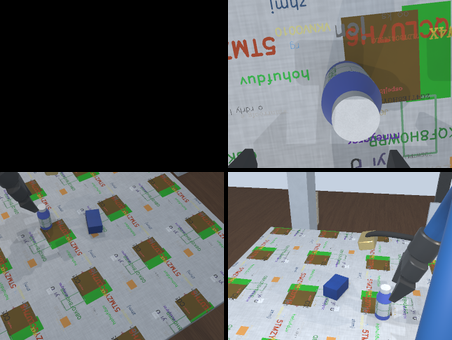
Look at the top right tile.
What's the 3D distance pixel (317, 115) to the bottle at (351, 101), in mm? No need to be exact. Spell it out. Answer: One hundred twenty millimetres
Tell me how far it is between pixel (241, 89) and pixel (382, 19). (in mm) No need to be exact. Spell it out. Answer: One hundred sixty-two millimetres
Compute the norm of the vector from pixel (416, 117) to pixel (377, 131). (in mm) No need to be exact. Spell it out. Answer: Forty-seven millimetres
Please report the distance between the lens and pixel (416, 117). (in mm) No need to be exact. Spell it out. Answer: Two hundred fifty-seven millimetres
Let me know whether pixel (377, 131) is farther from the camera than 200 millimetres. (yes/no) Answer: Yes
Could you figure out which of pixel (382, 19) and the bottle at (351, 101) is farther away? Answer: Pixel (382, 19)
